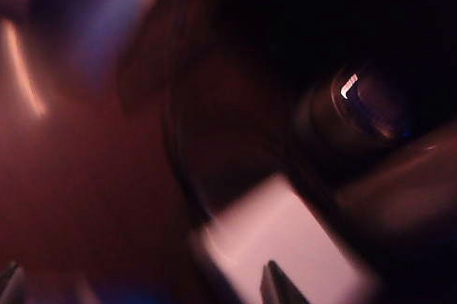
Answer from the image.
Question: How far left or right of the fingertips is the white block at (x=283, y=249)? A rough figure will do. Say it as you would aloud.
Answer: three inches to the right

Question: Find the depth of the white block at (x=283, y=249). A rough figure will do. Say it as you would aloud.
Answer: ten inches

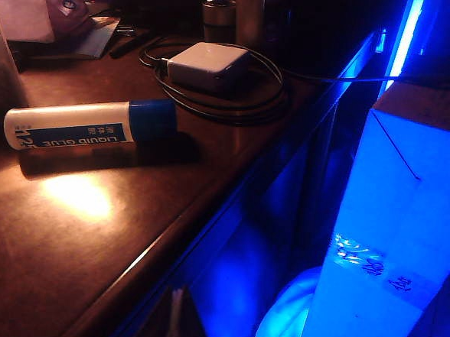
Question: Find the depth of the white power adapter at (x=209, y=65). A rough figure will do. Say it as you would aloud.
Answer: sixteen inches

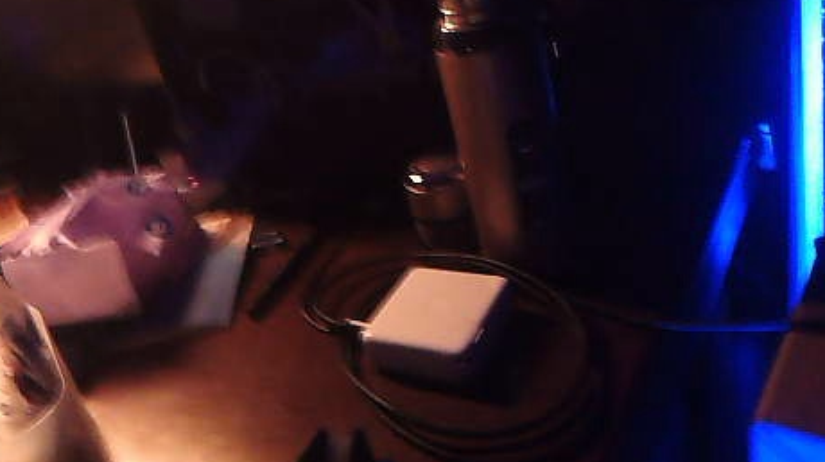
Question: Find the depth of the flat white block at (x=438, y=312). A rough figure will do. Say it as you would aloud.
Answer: twenty-one inches

